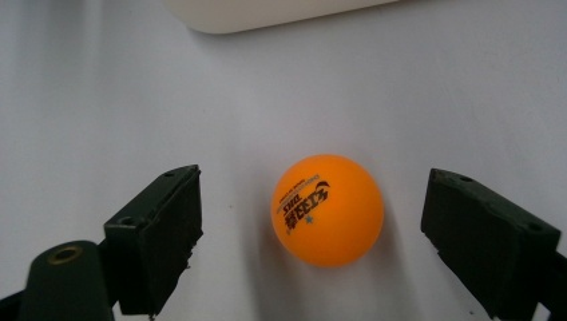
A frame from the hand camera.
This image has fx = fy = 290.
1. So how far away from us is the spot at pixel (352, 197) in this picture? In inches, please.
3.7 in
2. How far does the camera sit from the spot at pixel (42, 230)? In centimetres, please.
13.4 cm
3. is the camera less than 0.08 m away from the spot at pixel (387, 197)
no
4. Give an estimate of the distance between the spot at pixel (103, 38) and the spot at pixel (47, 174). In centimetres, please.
8.4 cm
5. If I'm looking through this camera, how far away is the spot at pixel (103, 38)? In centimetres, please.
16.9 cm
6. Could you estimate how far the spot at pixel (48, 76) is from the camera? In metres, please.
0.162 m
